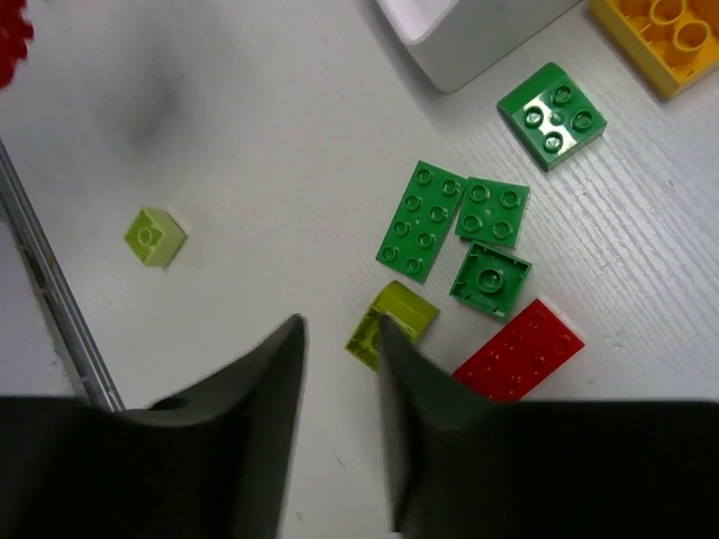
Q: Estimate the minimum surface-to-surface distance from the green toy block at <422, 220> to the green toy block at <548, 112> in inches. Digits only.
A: 1.4
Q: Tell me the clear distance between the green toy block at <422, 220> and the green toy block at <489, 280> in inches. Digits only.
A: 0.6
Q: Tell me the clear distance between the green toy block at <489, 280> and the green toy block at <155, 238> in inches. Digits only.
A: 7.9
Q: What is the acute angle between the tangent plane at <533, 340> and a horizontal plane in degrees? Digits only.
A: 2
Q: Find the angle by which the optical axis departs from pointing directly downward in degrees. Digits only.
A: 23
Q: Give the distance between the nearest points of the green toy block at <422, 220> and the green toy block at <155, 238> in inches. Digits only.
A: 6.1
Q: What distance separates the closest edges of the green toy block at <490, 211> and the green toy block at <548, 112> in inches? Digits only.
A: 0.5
